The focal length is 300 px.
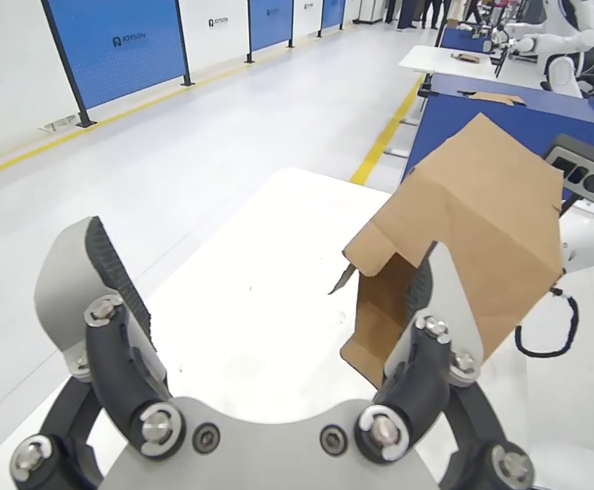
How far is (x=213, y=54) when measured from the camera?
3.65 meters

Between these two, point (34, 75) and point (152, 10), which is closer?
point (34, 75)

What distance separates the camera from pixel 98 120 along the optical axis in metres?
2.64

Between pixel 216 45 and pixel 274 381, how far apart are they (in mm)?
4338

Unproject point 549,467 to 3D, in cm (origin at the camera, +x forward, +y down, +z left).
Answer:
(69.6, 51.1, -58.1)

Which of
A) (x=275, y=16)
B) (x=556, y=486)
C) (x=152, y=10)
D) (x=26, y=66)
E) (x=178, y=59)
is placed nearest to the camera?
(x=556, y=486)

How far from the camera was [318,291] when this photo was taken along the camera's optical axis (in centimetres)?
55.6

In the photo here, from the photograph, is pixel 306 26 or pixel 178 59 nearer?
pixel 178 59

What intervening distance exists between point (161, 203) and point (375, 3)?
24.124 feet

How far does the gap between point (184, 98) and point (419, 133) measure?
2895mm

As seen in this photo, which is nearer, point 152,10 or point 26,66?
point 26,66

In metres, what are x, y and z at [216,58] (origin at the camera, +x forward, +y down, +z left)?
(3.714, -2.455, 1.045)

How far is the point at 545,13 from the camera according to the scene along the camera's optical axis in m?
1.72

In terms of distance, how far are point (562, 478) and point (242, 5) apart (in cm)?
504.3

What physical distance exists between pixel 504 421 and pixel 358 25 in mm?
8617

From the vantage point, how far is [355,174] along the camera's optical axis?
2.18 m

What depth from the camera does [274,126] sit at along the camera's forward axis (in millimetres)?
2703

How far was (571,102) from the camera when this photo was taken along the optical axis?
1101 mm

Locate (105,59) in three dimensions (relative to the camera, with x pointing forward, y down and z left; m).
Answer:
(2.452, -1.705, 1.748)

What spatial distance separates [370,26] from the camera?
6998 millimetres

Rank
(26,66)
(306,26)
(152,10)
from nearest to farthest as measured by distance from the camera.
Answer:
(26,66) < (152,10) < (306,26)

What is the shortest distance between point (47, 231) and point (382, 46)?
594.1 cm

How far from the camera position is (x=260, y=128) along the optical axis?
2651mm
